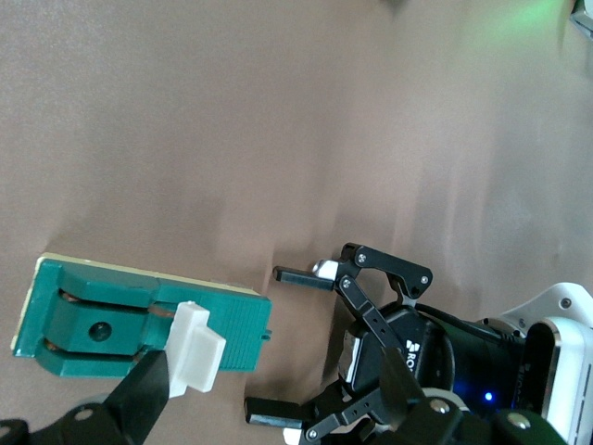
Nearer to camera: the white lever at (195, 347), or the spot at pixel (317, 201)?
The white lever at (195, 347).

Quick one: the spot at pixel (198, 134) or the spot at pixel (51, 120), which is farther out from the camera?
The spot at pixel (198, 134).

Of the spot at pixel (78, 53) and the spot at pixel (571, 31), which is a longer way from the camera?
The spot at pixel (571, 31).

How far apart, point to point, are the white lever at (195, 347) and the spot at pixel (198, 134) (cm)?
About 12.5cm.

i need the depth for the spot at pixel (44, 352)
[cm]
About 15.2cm.

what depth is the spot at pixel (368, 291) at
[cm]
About 29.7cm.

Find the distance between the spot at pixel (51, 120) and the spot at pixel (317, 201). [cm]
About 16.5cm.

